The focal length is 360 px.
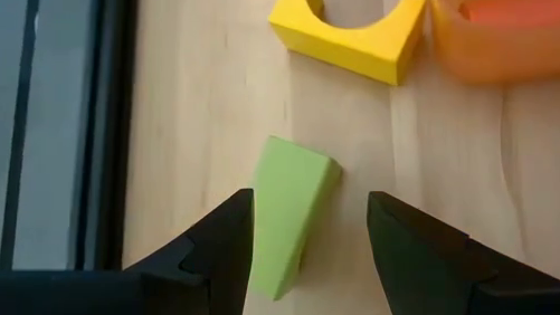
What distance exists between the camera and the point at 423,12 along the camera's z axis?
5.78 inches

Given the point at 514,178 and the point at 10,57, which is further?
the point at 10,57

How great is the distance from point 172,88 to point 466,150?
154 mm

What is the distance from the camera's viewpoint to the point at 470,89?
158 mm

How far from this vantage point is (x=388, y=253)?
3.57 inches

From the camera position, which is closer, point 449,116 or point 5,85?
point 449,116

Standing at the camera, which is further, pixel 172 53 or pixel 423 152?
pixel 172 53

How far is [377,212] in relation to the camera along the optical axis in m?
0.097

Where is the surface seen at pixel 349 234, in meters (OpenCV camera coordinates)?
(0.031, 0.034, 0.166)

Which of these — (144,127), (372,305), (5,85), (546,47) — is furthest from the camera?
(5,85)

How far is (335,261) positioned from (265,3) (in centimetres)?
13.8

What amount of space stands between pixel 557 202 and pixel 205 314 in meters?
0.146

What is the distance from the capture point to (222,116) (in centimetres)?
19.3

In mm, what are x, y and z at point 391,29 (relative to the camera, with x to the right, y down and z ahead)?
(44, -51, 142)

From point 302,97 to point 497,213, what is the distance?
0.324 feet

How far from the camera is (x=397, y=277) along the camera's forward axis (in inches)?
3.40

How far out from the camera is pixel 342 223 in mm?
167

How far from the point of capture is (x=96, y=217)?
0.190m

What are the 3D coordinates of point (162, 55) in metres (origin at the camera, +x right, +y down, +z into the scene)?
(-0.070, -0.061, 0.210)

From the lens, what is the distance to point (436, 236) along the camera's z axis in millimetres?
76

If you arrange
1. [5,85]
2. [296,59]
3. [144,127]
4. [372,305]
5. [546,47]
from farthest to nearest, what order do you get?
[5,85] > [144,127] > [296,59] > [372,305] > [546,47]

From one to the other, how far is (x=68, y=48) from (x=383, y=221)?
0.737 ft
